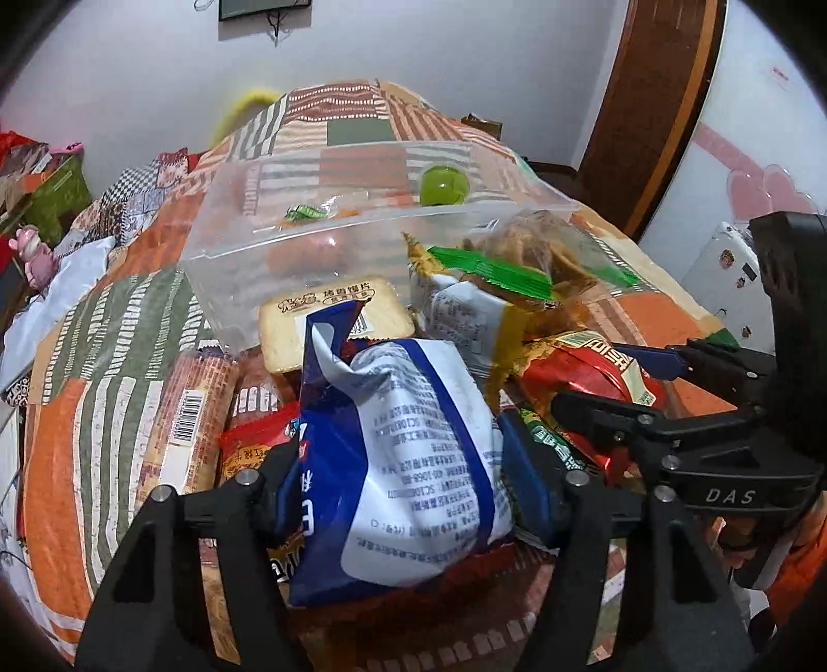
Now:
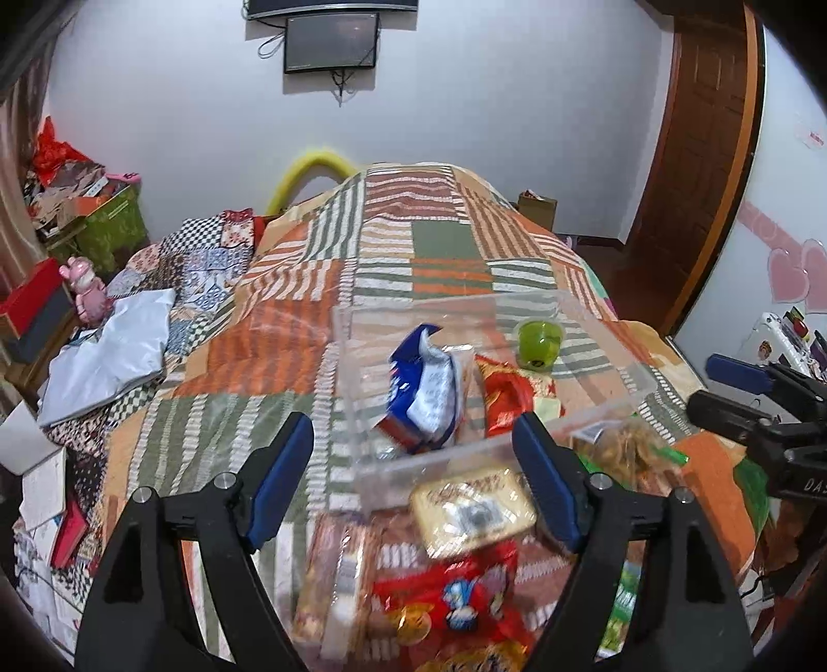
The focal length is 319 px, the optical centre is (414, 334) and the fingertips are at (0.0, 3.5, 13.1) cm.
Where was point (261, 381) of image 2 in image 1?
[160, 259]
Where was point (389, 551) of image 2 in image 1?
[248, 394]
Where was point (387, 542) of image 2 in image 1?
[249, 385]
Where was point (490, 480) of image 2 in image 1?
[357, 289]
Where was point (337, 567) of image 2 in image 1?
[179, 405]
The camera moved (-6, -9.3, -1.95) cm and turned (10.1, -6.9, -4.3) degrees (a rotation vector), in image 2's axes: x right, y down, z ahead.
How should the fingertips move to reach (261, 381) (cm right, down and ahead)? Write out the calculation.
Match in image 1: (160, 259)
Lens distortion: too large to triangulate
Depth ≈ 28.8 cm
Right of the camera ≈ -15.3 cm
Down from the camera ≈ 4.7 cm
Offset = (right, down, depth) − fingertips = (-15.3, 4.7, 28.8) − (0.0, 3.5, 13.1) = (-15.3, 1.2, 15.7) cm
If I closed now, would that point be between the fingertips? no
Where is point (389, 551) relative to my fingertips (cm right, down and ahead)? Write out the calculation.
Match in image 1: (248, 394)
Lens distortion: too large to triangulate
Depth ≈ 17.9 cm
Right of the camera ≈ -1.7 cm
Down from the camera ≈ 14.8 cm
Offset = (right, down, depth) − fingertips = (-1.7, 14.8, 17.9) − (0.0, 3.5, 13.1) = (-1.7, 11.3, 4.8) cm
If I closed now, would that point be between the fingertips? no
